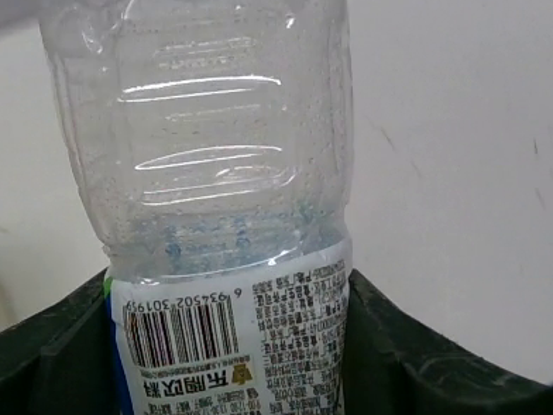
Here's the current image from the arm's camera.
Estimate the distance between the camera and point [500, 318].
Options: 42.9 centimeters | 29.5 centimeters | 13.9 centimeters | 20.2 centimeters
Answer: 42.9 centimeters
Given point [277, 290] and point [397, 251], return the one farther from the camera.
Options: point [277, 290] | point [397, 251]
Answer: point [397, 251]
Compute the depth of point [483, 237] in camera coordinates.
Options: 44.8 centimeters | 24.1 centimeters | 7.0 centimeters | 13.0 centimeters
Answer: 44.8 centimeters
How far is point [85, 408] from where the picture was taken?
Options: 9.9 centimeters | 5.3 centimeters
Answer: 9.9 centimeters
Judge whether point [401, 212] lies more than 20 centimeters away from the camera.
Options: No | Yes
Answer: Yes
